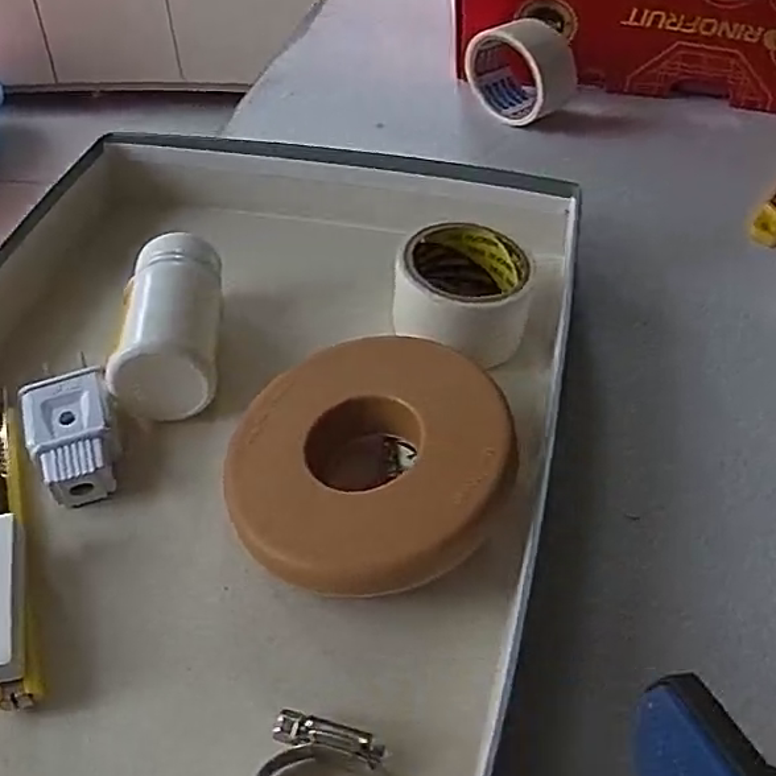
Which horizontal direction in the frame leads the white bottle to the yellow cutter? Answer in JSON.
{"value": "left"}

left or right: which way must the grey plug shift to be centred horizontally in the frame? Answer in JSON.
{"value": "right"}

To get the white bottle onto the yellow cutter, is the required image direction down or up? Answer in JSON.
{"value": "down"}

To drag the yellow cutter across to the grey plug, does it go up or down in the image? Answer in JSON.
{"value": "up"}

Is the grey plug too wide to fit between gripper fingers opened all the way to 18 millimetres? Answer in JSON.
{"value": true}

